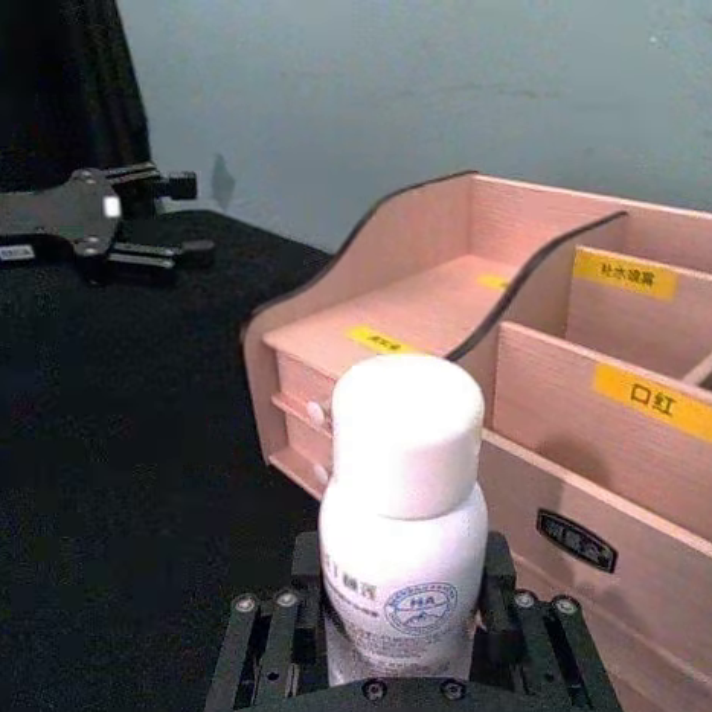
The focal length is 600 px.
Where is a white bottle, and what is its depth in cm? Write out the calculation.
Position in the image: (401, 514)
Edges: (318, 522), (486, 515)
Size in the image = √((486 - 318)² + (522 - 515)²) = 168 px
True size ≈ 3.8 cm
Depth = focal length · true size / size in the image = 600 · 3.8 / 168 = 13.6 cm
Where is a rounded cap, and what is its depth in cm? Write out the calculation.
Position in the image: (409, 412)
Edges: (407, 354), (407, 517)
Size in the image = 517 - 354 = 163 px
True size ≈ 3.5 cm
Depth = focal length · true size / size in the image = 600 · 3.5 / 163 = 12.9 cm
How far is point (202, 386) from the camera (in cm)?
43.8
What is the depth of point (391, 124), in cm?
54.7
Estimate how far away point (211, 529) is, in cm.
31.1
